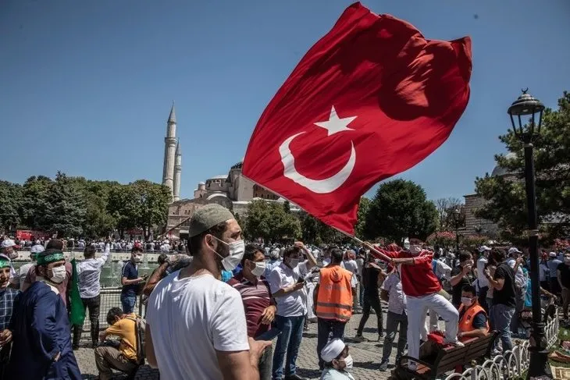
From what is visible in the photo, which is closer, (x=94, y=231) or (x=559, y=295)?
(x=559, y=295)

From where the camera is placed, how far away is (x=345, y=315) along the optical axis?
6.95m

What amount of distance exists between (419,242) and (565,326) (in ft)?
28.8

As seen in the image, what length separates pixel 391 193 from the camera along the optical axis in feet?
199

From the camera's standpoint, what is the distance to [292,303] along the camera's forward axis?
681 cm

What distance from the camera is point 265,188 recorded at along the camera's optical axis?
5.17m

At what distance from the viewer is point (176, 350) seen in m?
1.91

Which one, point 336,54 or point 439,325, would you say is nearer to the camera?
point 336,54

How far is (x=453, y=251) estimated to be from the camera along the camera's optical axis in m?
31.7

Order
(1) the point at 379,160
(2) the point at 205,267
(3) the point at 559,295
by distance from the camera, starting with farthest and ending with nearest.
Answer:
(3) the point at 559,295 → (1) the point at 379,160 → (2) the point at 205,267

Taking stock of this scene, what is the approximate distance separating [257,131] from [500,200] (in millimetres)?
19773

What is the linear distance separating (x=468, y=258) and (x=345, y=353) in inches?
174

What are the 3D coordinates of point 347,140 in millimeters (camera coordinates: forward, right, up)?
(5297, 739, 595)

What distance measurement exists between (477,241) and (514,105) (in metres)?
44.2

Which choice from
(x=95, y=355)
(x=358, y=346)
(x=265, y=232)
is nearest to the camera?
(x=95, y=355)

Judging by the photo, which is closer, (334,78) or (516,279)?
(334,78)

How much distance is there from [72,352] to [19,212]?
8162cm

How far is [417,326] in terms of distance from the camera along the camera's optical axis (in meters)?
6.20

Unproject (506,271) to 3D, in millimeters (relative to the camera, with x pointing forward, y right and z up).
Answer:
(7879, 3920, -1452)

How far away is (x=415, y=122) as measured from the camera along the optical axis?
17.7ft

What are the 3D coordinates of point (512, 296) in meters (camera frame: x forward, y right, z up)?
(7.95, 4.07, -1.90)

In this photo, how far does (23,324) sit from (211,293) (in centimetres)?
304

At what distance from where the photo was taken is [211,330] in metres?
1.81
